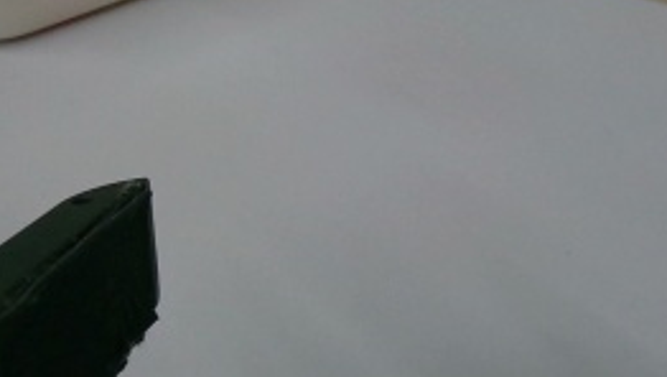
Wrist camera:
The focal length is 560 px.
Prompt: I'd like the distance from the camera to pixel <492, 286>. In cm, please. Roughly is fine. Tell me briefly.
Response: Roughly 20 centimeters.

Prompt: Tell me the distance from the viewpoint to pixel <431, 324>. In cm, please. Roughly is fine. Tell me briefly.
Response: 19 centimeters from the camera.

Prompt: For this image, determine the depth of pixel <6, 138>. In cm, please. Roughly is fine. Tell me briefly.
Response: Approximately 29 centimeters.

Prompt: If you measured straight from pixel <658, 166> to pixel <388, 77> with a ruler, what would you get, in cm? Roughly is fine. Tell me briefly.
Response: 14 centimeters or so.

Prompt: What's the camera depth reading for pixel <571, 59>, in cm? Roughly is fine. Answer in a sentence.
Response: That's 31 centimeters.

Prompt: Given pixel <230, 179> and pixel <388, 77>, return the one farther from the camera. Answer in a sentence.
Response: Pixel <388, 77> is further away.

Prompt: Please tell me the depth of pixel <658, 166> as seen from the camera. In cm, please. Roughly is fine. Tell me briefly.
Response: Looks like 24 centimeters.

